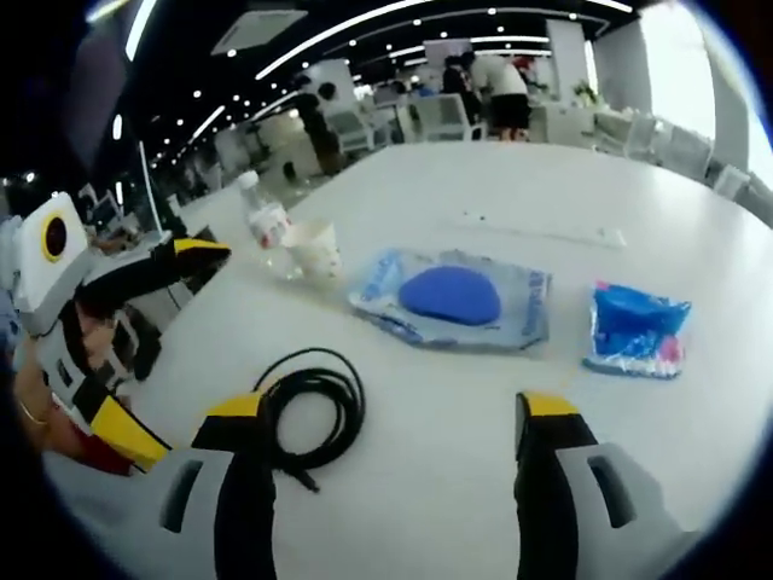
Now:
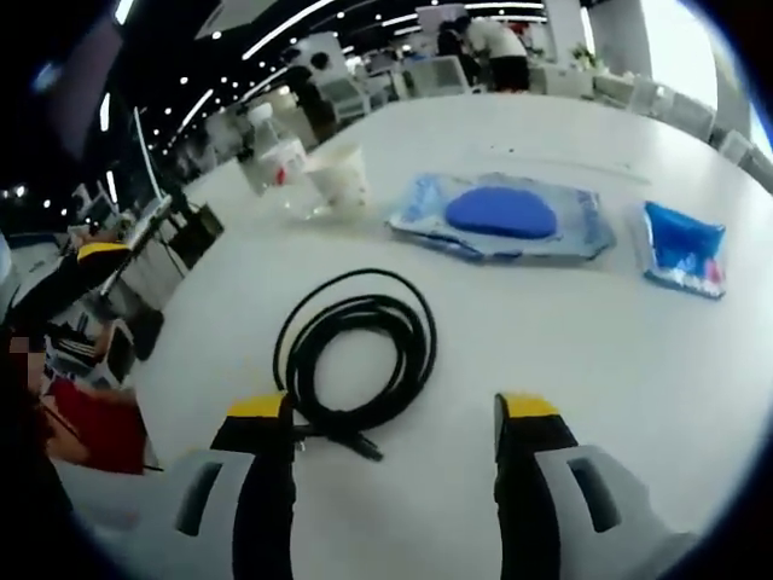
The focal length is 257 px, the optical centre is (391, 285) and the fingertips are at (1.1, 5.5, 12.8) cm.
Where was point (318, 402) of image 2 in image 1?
[278, 445]
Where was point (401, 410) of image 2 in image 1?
[337, 456]
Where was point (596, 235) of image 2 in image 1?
[533, 326]
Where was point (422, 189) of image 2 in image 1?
[383, 267]
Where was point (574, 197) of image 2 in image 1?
[526, 279]
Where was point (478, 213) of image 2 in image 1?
[428, 297]
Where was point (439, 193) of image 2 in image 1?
[399, 271]
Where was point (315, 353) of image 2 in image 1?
[279, 408]
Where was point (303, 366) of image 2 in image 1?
[269, 416]
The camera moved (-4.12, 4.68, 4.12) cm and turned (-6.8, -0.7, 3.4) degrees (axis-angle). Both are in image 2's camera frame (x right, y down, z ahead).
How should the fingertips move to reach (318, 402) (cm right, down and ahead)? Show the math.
Same point in image 1: (278, 445)
Lens distortion: too large to triangulate
Depth by eye ≈ 14.9 cm
Right of the camera ≈ -4.8 cm
Down from the camera ≈ 7.6 cm
From the fingertips = (right, down, depth) - fingertips = (-4.8, 7.6, 14.9) - (1.1, 5.5, 12.8) = (-5.9, 2.1, 2.1) cm
Is that point where the fingertips would close? no
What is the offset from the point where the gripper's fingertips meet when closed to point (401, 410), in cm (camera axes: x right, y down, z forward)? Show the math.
Same point in image 1: (337, 456)
Lens distortion: too large to triangulate
Depth by eye ≈ 13.5 cm
Right of the camera ≈ 0.6 cm
Down from the camera ≈ 7.2 cm
From the fingertips = (right, down, depth) - fingertips = (0.6, 7.2, 13.5) - (1.1, 5.5, 12.8) = (-0.5, 1.7, 0.7) cm
Is that point where the fingertips would close? maybe
